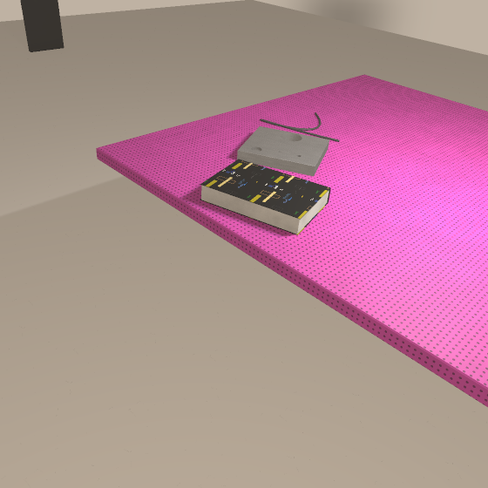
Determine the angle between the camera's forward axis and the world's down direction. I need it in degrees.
approx. 56 deg
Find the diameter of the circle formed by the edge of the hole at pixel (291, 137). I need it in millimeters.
approx. 52 mm
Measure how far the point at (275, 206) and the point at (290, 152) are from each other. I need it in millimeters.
approx. 276 mm
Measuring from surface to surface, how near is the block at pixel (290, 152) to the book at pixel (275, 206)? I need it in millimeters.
approx. 64 mm
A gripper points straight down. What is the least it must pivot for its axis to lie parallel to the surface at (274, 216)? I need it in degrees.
approx. 0 deg
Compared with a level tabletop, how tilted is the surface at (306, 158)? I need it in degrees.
approx. 0 deg
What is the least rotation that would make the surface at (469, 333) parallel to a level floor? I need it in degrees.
approx. 0 deg
